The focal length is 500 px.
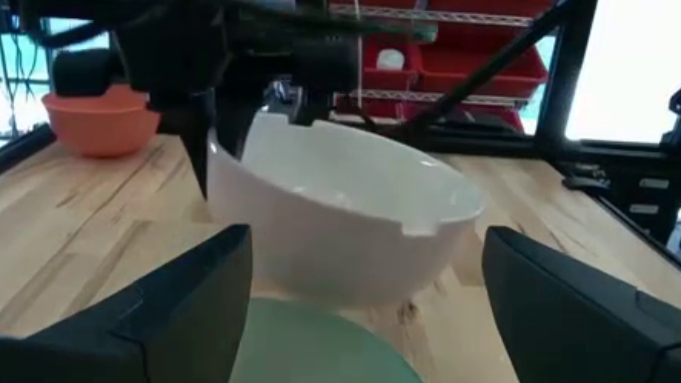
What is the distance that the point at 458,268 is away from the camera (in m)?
0.43

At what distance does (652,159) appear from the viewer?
1017mm

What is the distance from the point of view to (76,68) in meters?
0.29

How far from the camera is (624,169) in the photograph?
101.6 centimetres

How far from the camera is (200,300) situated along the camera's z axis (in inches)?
2.91

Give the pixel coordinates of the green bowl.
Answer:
(309,377)

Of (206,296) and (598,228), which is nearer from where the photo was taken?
(206,296)

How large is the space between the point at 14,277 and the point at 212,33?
0.887 feet

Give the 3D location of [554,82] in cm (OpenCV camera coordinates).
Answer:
(36.8, -18.9, 86.3)

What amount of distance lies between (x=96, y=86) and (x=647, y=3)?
1443 mm

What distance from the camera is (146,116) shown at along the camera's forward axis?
0.62 meters

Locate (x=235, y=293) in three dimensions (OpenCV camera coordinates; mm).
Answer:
(-19, 19, 92)

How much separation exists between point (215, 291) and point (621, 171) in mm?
1105

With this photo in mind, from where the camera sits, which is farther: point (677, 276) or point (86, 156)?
point (86, 156)

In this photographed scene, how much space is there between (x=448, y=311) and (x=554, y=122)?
633mm

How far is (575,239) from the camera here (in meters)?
0.50

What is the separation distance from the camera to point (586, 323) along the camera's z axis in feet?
0.24

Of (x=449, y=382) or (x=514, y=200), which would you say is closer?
(x=449, y=382)
